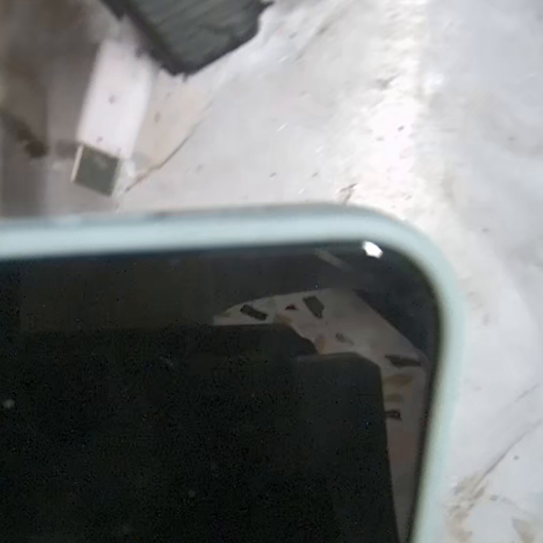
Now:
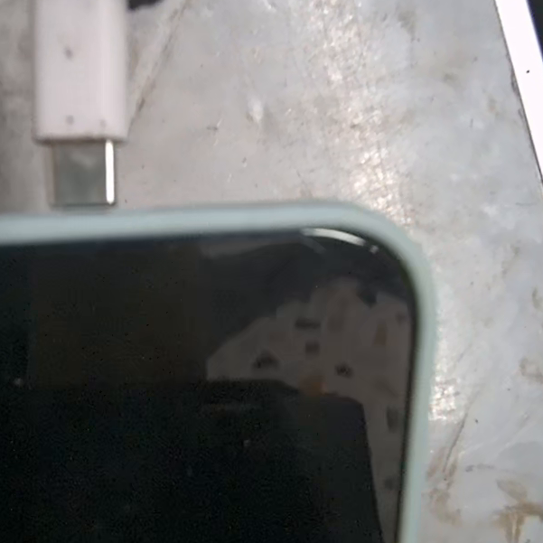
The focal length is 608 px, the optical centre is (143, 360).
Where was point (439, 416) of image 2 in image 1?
[484, 438]
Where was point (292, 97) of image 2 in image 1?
[464, 85]
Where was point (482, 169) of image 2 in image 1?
out of view
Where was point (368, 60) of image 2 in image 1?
out of view
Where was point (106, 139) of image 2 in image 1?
moved
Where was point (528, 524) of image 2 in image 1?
out of view
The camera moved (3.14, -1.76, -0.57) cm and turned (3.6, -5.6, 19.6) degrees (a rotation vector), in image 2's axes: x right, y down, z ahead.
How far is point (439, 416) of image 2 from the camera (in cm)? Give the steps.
Match in image 1: (484, 438)
Lens distortion: small, but non-square pixels can throw off triangulation
Depth ≈ 15.2 cm
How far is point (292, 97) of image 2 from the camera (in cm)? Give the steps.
Match in image 1: (464, 85)
Lens distortion: small, but non-square pixels can throw off triangulation
Depth ≈ 15.1 cm
